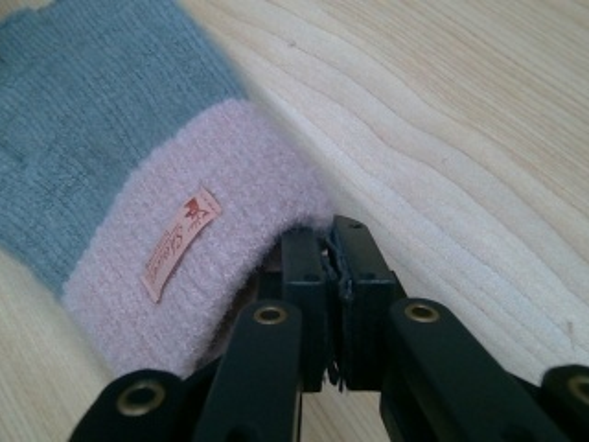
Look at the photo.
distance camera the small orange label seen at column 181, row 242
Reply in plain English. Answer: The z-distance from the camera to the small orange label seen at column 181, row 242 is 11.1 centimeters.
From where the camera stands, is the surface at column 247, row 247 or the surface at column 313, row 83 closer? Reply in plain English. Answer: Of the two, the surface at column 247, row 247 and the surface at column 313, row 83, the one nearest the camera is the surface at column 247, row 247.
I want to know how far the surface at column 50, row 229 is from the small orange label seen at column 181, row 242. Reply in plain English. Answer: Taking depth into account, the surface at column 50, row 229 and the small orange label seen at column 181, row 242 are 7.1 centimeters apart.
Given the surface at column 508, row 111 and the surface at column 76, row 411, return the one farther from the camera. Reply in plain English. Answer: When the surface at column 508, row 111 and the surface at column 76, row 411 are compared by camera distance, the farther is the surface at column 508, row 111.
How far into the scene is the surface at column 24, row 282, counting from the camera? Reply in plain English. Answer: The range from the camera to the surface at column 24, row 282 is 16.2 centimeters.
